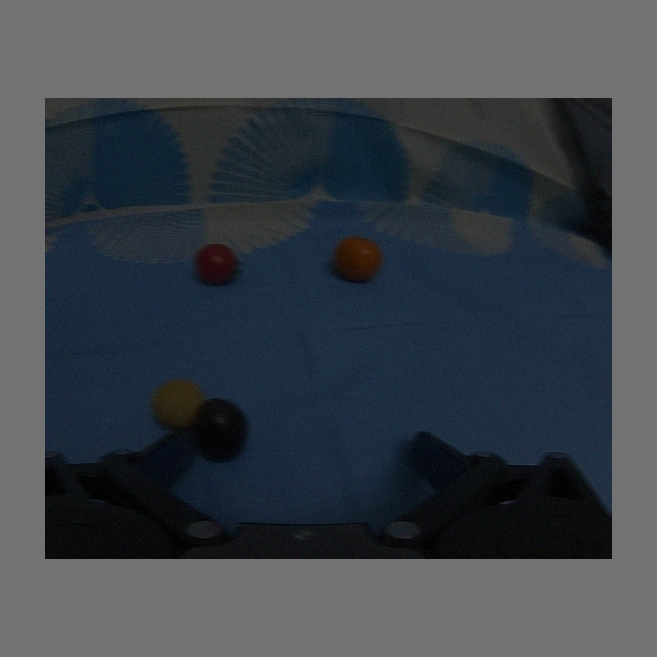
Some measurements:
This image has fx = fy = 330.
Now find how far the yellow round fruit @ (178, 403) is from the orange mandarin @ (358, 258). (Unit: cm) roughly 17.4 centimeters
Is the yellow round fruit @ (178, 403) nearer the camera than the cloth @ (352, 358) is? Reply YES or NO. YES.
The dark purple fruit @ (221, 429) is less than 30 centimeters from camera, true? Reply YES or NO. YES.
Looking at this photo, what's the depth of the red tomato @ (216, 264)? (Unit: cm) 23.5 centimeters, roughly.
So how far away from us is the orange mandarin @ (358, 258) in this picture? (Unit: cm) Looks like 25.8 centimeters.
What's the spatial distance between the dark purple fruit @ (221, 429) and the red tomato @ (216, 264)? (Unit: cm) Around 14.2 centimeters, point to point.
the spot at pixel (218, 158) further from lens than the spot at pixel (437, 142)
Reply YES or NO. NO.
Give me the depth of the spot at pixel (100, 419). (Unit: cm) The camera is 13.9 centimeters from the spot at pixel (100, 419).
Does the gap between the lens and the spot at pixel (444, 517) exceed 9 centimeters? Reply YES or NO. NO.
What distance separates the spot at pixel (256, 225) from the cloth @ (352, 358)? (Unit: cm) My estimate is 21.1 centimeters.
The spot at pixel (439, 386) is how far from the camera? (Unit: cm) Estimated at 18.5 centimeters.
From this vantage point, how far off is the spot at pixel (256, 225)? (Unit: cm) That's 33.9 centimeters.
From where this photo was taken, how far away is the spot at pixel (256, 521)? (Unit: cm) I'd say 11.3 centimeters.
